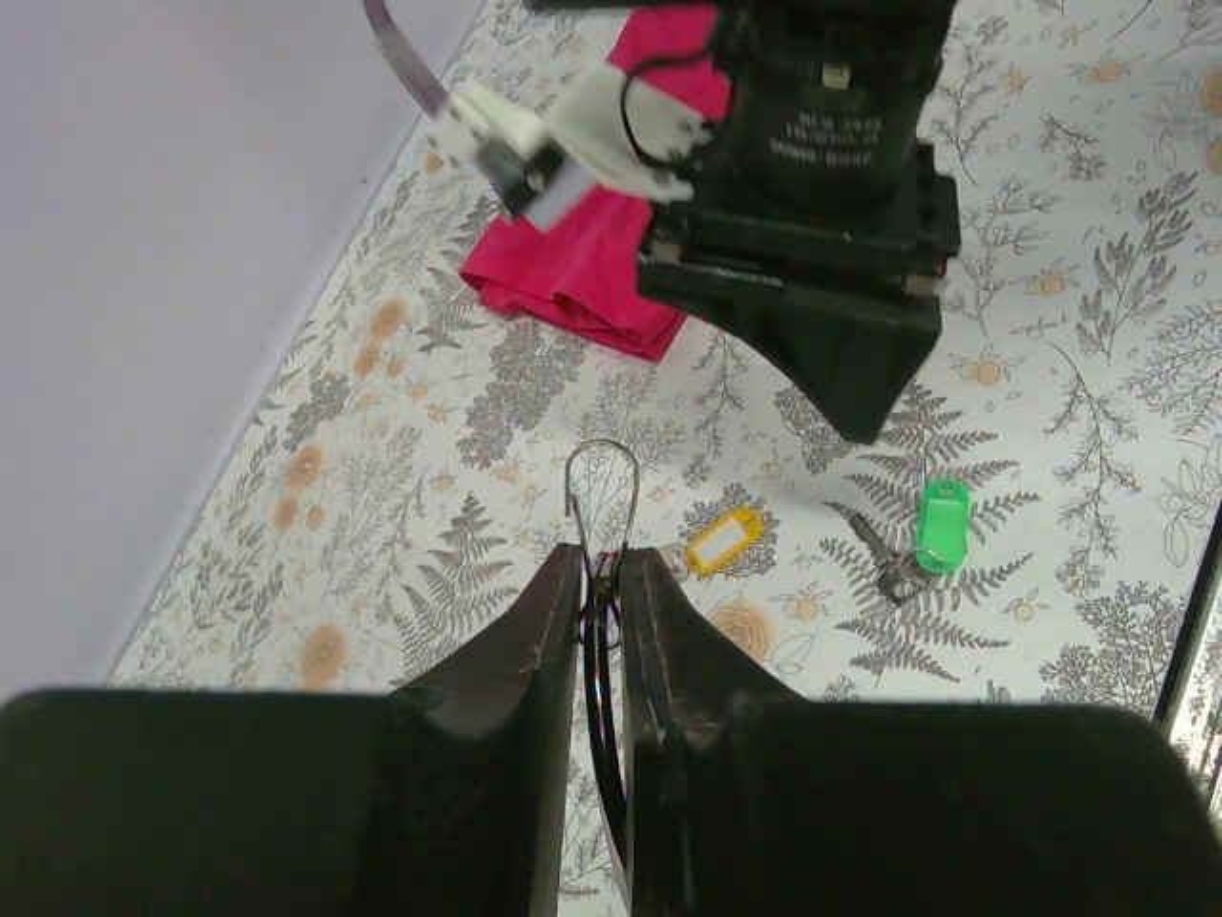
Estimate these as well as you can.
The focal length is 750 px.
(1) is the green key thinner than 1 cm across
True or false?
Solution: False
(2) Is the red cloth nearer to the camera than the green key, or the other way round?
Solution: green key
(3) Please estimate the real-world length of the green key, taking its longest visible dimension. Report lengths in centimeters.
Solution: 4.8
